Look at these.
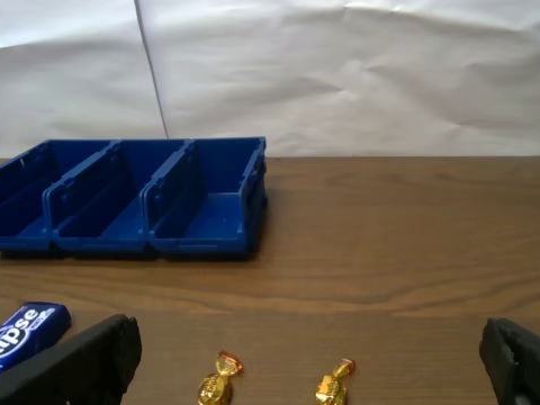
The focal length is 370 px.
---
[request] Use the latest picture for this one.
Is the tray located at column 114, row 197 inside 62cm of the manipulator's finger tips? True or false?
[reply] True.
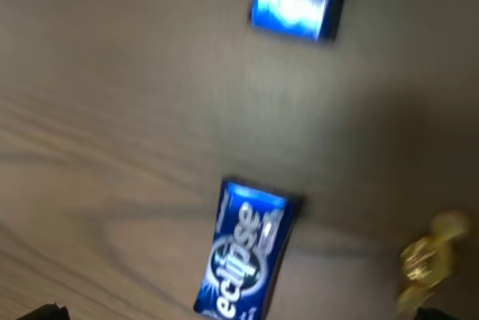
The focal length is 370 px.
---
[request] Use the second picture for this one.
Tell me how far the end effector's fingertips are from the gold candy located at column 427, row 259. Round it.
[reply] 11cm.
